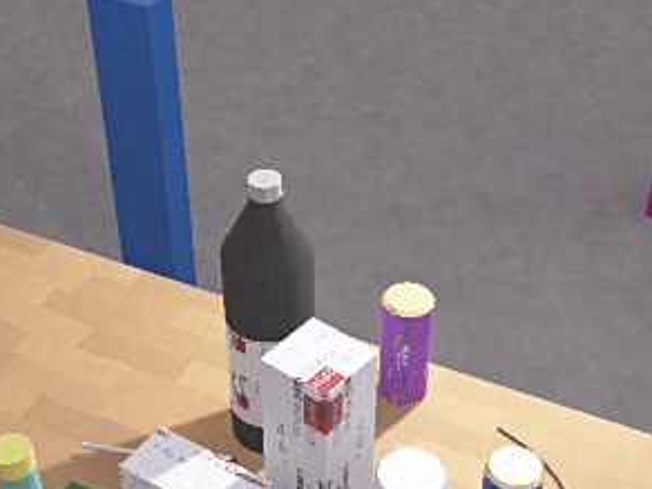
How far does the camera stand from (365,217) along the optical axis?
292.6cm

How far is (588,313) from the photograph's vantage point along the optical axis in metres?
2.644

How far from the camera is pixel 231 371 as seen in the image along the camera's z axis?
3.945 feet

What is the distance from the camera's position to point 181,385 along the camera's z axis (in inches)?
52.12
